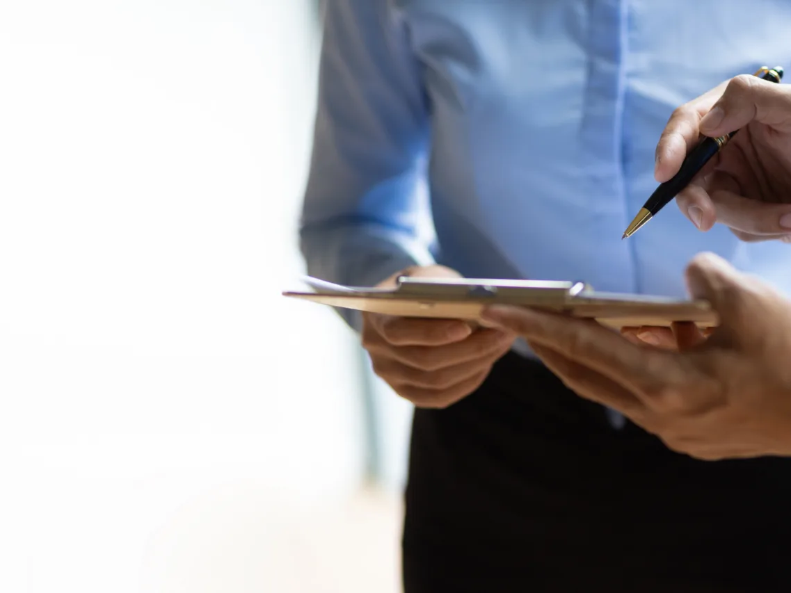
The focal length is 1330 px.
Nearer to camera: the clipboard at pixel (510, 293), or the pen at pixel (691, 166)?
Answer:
the clipboard
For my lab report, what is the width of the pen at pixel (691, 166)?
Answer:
approx. 0.5 in
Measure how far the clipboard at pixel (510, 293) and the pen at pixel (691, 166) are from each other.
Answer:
approx. 7.8 in
